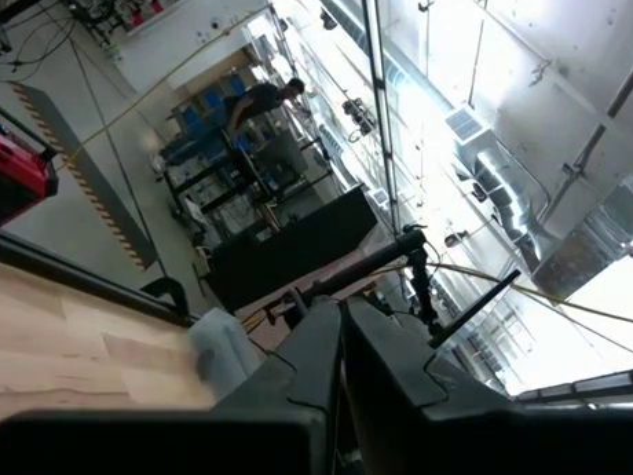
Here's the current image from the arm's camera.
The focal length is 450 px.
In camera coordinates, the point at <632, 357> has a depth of 3.19 m.
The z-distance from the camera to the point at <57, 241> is 2.16 m.
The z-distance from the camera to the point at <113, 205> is 3.13 m.
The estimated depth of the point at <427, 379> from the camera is 0.07 m.
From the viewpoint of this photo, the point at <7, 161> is 1.42 m away.
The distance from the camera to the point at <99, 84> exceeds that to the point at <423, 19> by 0.68 m.
